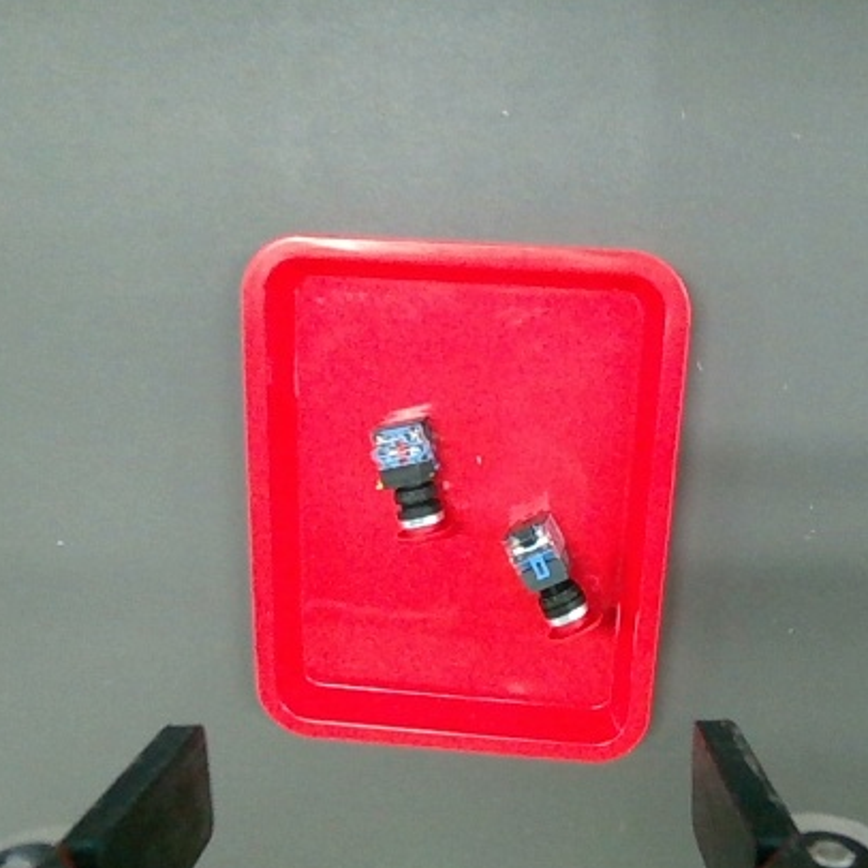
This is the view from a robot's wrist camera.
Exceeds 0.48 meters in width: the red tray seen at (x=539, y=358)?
No
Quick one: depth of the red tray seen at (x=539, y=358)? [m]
0.515
